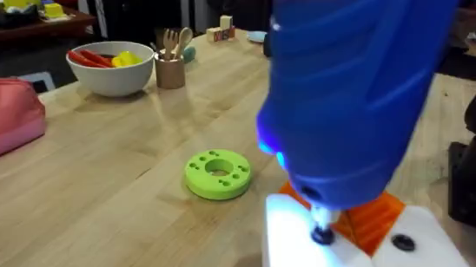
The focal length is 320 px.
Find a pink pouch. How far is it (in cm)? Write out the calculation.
Position in the image: (6, 116)
Endpoints: (10, 77), (10, 150)
Span in pixels = 150 - 77 = 73 px
Physical span ≈ 10.9 cm
Depth = focal length * physical span / span in pixels = 320 * 10.9 / 73 = 47.8 cm
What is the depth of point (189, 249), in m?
0.339
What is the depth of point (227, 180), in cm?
40.1
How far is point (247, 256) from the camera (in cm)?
33.7
